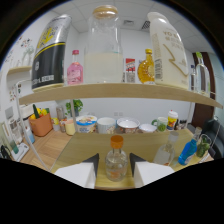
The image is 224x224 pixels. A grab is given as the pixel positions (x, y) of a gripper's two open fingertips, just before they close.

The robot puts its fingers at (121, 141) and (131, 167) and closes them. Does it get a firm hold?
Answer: Yes

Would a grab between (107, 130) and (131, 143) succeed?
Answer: No

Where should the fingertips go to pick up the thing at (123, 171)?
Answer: [[93, 157], [139, 154]]

